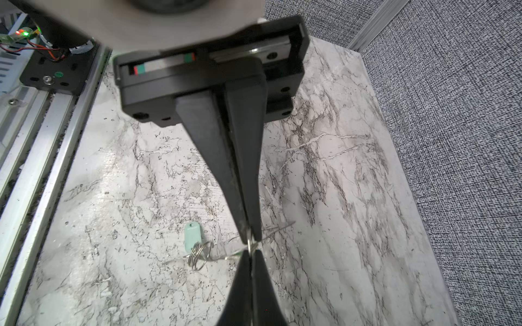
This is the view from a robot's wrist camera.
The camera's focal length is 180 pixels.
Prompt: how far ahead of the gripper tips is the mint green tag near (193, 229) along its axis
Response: 13.9 cm.

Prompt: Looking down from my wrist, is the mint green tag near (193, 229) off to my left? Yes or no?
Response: yes

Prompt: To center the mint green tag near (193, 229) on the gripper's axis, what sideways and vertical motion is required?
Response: 8.8 cm to the left / 12.9 cm down.

